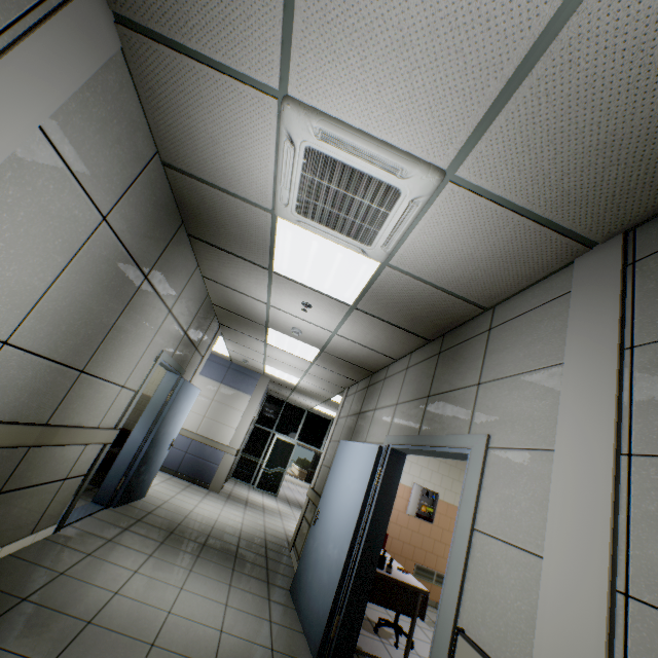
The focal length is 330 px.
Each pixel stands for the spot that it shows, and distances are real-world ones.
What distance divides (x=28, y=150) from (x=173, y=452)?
862 centimetres

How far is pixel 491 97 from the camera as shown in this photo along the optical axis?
4.72ft

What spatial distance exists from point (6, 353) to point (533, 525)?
3.10m

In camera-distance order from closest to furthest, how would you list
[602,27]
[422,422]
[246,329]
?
[602,27] → [422,422] → [246,329]

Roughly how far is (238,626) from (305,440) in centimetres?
961

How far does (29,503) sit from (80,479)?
2.50 feet

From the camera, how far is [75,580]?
2.88 m

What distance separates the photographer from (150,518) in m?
5.00

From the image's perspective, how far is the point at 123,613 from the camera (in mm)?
2715

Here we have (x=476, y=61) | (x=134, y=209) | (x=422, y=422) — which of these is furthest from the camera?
(x=422, y=422)

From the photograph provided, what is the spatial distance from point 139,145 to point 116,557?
4.04 m

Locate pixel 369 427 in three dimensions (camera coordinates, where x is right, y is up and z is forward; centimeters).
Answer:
(58, -141, 471)

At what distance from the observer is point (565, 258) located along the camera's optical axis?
6.77 feet

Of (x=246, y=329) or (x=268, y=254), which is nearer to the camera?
(x=268, y=254)

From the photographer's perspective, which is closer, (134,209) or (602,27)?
(602,27)

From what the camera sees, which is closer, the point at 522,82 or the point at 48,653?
the point at 522,82

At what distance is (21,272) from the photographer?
6.16ft

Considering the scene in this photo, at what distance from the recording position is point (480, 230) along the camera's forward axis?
2.11 meters

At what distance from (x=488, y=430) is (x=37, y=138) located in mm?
3068

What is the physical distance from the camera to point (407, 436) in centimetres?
331

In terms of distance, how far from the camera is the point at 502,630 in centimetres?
153

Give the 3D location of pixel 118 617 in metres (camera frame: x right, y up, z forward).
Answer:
(-1.69, -2.32, 2.64)

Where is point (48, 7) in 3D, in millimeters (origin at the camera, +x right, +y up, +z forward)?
(-1243, 1426, 1460)
